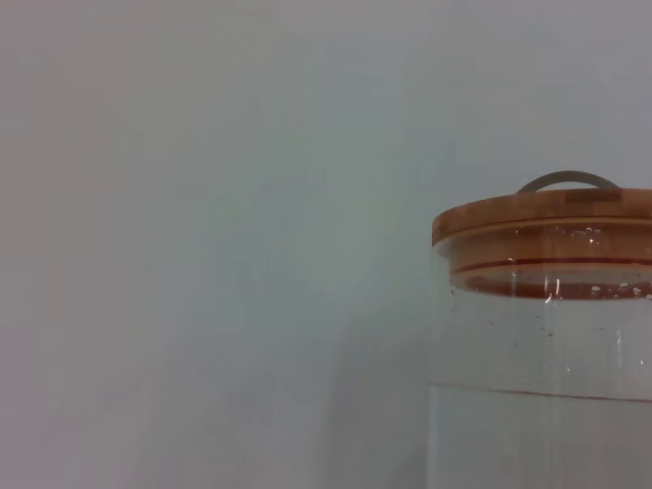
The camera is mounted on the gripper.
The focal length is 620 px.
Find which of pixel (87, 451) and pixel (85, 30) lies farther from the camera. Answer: pixel (85, 30)
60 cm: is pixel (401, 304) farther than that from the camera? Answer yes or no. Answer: no
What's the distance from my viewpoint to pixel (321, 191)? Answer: 42.7 cm
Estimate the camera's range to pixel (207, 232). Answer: 41.8 cm
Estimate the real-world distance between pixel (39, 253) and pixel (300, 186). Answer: 17.7 cm
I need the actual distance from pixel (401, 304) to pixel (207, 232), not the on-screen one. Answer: 13.9 cm
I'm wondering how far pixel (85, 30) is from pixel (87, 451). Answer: 29.0 cm
